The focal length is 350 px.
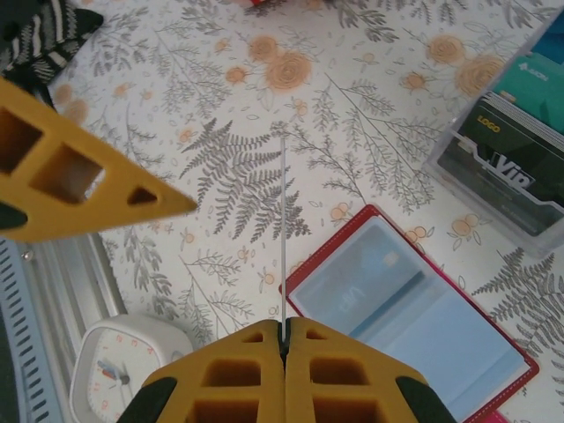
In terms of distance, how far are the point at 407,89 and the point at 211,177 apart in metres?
0.197

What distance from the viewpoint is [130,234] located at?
0.349 metres

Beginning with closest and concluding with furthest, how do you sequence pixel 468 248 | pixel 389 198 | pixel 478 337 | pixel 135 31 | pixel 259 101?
pixel 478 337
pixel 468 248
pixel 389 198
pixel 259 101
pixel 135 31

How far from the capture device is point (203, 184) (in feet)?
1.113

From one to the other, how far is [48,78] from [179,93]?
0.201 m

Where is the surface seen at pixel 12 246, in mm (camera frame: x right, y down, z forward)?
(-305, 40, 389)

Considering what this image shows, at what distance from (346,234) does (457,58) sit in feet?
0.590

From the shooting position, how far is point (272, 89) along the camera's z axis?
343 millimetres

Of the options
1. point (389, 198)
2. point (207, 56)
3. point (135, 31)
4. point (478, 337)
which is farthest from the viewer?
point (135, 31)

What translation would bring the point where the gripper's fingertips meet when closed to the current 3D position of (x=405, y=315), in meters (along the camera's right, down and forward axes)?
(0.089, 0.043, 0.159)

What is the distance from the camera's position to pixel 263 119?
0.337 metres

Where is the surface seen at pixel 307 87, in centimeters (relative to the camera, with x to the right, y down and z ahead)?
(2.3, -11.8, 33.2)

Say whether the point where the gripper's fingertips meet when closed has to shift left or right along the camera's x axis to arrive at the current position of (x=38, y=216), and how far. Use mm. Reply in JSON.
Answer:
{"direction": "left", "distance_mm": 49}

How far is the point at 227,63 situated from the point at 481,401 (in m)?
0.367

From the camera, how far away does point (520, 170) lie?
227 mm

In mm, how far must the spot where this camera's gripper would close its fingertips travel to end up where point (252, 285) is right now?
210

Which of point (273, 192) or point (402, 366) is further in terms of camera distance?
point (273, 192)

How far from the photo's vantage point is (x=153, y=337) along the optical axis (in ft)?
0.881

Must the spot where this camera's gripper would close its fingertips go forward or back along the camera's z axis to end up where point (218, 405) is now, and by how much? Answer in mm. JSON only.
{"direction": "back", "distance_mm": 35}

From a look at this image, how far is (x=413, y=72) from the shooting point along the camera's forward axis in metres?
0.304

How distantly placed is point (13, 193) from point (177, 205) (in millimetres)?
32

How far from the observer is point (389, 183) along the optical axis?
287mm

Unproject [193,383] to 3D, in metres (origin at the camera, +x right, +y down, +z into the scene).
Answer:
(-0.016, 0.031, 0.062)

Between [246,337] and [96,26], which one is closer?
[246,337]

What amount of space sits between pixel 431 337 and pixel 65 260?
0.358m

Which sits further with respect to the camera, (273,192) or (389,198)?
(273,192)

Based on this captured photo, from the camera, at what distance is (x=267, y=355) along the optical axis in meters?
0.071
